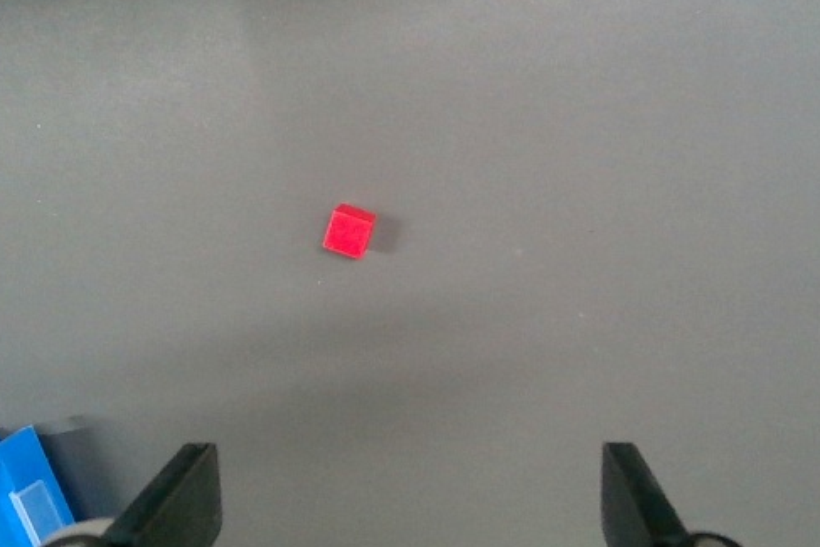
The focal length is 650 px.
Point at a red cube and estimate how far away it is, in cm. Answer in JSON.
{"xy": [352, 224], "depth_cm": 58.6}
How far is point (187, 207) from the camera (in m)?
0.60
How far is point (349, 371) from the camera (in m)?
0.63
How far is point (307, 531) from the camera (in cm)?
67.0
